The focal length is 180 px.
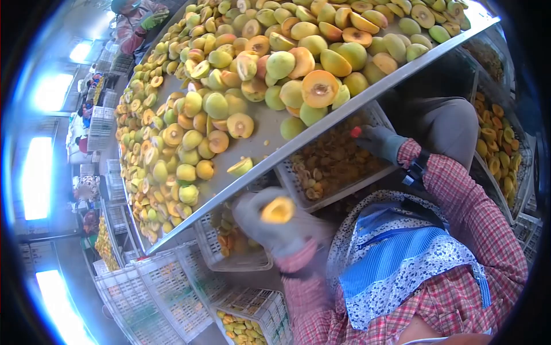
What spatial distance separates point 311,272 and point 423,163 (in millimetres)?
312

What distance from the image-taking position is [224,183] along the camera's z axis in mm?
484

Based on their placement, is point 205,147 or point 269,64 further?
point 205,147

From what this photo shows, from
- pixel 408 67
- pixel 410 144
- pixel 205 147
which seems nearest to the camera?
pixel 408 67

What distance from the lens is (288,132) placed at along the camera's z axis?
1.159 feet

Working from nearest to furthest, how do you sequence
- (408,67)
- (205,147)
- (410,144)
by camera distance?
1. (408,67)
2. (410,144)
3. (205,147)

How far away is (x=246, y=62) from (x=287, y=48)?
9.4 centimetres

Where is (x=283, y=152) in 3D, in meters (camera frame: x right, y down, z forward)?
(0.007, -0.038, 0.320)

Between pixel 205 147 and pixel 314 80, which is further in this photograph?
pixel 205 147

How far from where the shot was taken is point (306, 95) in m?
0.27

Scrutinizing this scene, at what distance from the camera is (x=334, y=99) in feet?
0.90

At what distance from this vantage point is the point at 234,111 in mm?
368

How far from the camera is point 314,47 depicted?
28.8cm

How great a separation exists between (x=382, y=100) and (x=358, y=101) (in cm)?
34.2

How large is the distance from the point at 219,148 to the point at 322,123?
259 mm

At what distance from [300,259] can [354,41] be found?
0.44 metres

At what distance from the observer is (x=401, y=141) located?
29.5 cm

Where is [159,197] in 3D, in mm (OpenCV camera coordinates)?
(-425, 84, 519)

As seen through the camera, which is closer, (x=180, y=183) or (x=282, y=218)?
(x=282, y=218)

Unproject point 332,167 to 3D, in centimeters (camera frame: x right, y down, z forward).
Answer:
(17.8, -2.0, 57.3)

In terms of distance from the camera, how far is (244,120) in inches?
14.92

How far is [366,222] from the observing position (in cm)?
34.3

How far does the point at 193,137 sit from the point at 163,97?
1.417 ft
